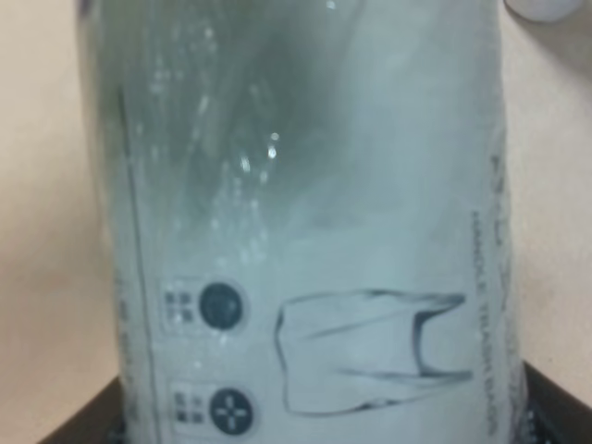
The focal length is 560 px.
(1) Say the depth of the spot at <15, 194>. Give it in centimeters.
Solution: 31.5 cm
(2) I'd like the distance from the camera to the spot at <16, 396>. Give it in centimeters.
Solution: 28.7 cm
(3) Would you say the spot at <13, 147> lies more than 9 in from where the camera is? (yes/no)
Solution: Yes
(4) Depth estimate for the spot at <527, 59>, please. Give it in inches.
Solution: 14.5 in
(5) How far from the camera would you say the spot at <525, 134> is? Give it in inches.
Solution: 13.9 in
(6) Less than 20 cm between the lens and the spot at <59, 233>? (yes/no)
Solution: No
